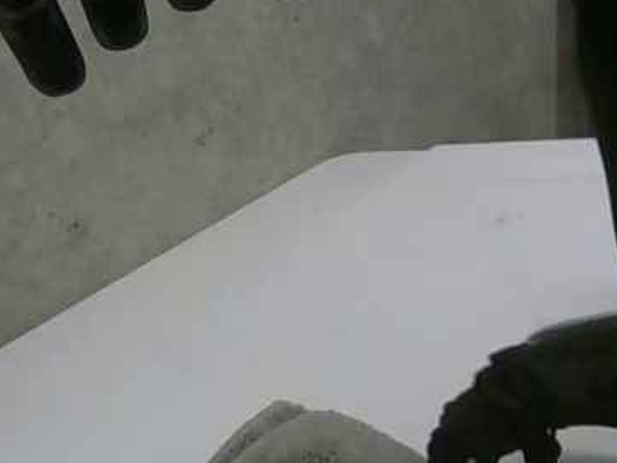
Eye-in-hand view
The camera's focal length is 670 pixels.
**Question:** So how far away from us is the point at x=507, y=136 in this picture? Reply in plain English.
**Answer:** Along the camera's viewing axis, the point at x=507, y=136 is 58.5 inches out.

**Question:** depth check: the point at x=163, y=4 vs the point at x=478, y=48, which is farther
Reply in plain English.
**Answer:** Depth comparison of the point at x=163, y=4 and the point at x=478, y=48: the farther is the point at x=478, y=48.

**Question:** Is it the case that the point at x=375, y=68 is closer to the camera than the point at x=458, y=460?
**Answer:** Nope.

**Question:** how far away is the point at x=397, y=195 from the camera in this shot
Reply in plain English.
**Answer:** From the lens, the point at x=397, y=195 is about 30.3 inches away.

